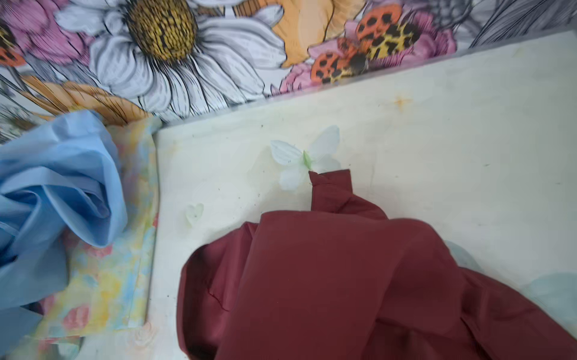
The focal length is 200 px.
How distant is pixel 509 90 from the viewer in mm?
242

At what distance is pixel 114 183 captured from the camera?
304mm

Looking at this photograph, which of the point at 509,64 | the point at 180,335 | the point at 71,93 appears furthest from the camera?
the point at 71,93

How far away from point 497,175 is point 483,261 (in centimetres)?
8.9

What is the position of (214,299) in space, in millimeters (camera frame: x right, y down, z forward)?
(-75, 112, 222)

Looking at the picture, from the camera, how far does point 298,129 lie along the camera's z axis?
0.31 m

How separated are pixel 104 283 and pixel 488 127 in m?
0.55

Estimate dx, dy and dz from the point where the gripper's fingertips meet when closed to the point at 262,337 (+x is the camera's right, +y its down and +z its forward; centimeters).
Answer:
(-1.0, 2.6, 1.8)

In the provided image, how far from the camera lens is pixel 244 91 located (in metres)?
0.36

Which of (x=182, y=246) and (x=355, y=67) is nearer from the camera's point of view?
(x=182, y=246)

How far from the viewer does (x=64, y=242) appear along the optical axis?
0.33m

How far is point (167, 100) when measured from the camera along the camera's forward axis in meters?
0.38

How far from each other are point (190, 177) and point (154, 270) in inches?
5.56

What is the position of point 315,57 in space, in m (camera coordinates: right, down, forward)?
(0.050, -0.190, 0.305)

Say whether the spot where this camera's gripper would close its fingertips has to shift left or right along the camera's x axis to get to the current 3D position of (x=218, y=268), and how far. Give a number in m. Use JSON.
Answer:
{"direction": "left", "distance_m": 0.073}

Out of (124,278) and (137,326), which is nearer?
(137,326)

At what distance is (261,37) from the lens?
280 millimetres

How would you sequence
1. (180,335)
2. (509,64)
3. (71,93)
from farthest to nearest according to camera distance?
(71,93)
(509,64)
(180,335)

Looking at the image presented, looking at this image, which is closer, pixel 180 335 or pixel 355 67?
pixel 180 335

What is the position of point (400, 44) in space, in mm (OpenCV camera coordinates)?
(169, -197, 289)

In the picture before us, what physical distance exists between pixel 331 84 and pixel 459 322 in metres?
0.32

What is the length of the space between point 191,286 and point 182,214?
0.12 meters

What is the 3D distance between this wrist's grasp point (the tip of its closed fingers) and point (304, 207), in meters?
0.17

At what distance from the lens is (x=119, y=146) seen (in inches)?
15.17

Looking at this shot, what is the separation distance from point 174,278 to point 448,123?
16.00 inches

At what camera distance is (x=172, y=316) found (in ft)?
0.87

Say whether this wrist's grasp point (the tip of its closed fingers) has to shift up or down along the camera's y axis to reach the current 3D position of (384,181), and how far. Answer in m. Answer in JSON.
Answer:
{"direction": "up", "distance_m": 0.061}
